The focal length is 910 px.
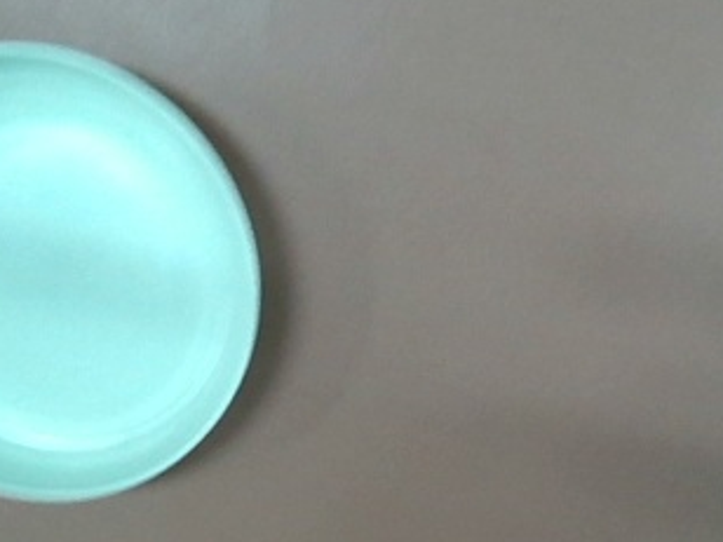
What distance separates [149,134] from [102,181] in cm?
3.2

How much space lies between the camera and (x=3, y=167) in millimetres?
430

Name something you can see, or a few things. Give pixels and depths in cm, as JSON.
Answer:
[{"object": "plate", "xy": [31, 273], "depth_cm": 43.6}]

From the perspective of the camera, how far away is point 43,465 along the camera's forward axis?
1.438 ft

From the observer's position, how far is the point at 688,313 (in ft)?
1.30

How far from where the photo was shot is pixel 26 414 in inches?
17.54

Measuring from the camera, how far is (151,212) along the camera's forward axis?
0.42m

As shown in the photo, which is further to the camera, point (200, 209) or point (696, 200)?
point (200, 209)

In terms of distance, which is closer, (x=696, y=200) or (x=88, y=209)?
(x=696, y=200)

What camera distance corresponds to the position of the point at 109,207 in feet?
1.40

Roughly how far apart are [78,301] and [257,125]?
0.12m

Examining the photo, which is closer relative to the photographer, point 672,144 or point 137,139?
point 672,144

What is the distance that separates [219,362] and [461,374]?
0.358 ft

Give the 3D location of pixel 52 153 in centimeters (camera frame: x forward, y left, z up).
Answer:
(42.6, 13.5, 5.1)

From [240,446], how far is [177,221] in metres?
0.11

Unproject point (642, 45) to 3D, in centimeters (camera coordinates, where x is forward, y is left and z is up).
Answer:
(38.4, -12.0, 9.6)

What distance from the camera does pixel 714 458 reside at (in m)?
0.41

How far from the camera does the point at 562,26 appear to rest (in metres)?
0.39
